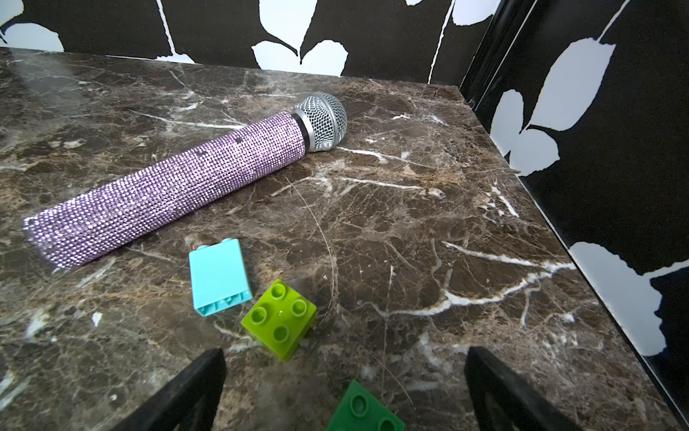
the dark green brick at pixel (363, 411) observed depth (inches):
4.8
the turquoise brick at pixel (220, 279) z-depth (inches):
6.1
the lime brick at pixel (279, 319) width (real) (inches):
1.3
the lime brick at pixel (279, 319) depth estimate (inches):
5.6
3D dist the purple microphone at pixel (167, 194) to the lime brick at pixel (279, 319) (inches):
4.5
